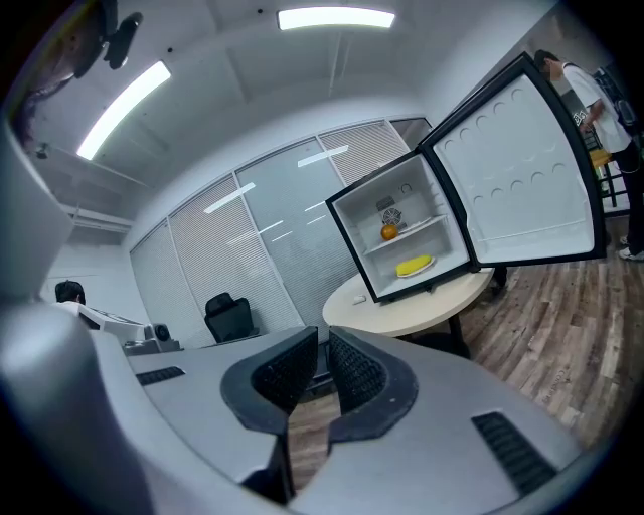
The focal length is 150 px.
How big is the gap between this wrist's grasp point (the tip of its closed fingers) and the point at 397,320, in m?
0.450

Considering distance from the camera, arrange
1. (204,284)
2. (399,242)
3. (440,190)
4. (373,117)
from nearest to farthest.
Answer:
(440,190)
(399,242)
(204,284)
(373,117)

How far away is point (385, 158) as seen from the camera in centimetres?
169.1

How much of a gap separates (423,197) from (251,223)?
1587 millimetres

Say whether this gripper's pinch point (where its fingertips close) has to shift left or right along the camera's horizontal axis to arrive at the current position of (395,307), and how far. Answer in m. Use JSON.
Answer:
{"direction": "right", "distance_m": 0.278}

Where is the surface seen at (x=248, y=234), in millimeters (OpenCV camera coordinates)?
(-827, -209, 1565)

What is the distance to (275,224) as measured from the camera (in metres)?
1.583

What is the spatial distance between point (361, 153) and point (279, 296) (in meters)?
1.968

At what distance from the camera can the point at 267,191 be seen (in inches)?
62.83

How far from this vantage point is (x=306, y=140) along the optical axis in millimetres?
1643

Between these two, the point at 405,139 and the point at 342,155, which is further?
the point at 405,139

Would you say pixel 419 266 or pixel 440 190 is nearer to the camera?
pixel 440 190

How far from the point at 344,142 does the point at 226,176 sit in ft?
5.026

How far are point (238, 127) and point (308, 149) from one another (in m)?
1.112

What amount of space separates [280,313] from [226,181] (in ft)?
5.538

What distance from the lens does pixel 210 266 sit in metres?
1.532

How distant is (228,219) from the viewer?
156.3cm

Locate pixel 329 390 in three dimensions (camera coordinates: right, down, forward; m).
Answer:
(0.049, 1.096, 0.974)

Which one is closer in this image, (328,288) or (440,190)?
(440,190)

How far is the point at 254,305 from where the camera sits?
5.064ft

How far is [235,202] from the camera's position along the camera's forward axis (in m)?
1.573

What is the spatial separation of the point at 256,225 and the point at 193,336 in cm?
166.2

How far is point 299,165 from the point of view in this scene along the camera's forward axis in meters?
1.631

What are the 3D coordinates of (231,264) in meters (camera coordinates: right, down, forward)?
(-1.019, 0.114, 1.547)

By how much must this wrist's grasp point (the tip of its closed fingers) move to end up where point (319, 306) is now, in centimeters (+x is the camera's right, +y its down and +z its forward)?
(-3.5, 50.8, 146.7)

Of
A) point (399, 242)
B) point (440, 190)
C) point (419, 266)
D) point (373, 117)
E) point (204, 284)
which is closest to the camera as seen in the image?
point (440, 190)

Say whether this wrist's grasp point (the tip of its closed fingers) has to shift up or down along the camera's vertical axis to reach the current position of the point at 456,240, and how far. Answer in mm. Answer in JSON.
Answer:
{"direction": "up", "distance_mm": 101}
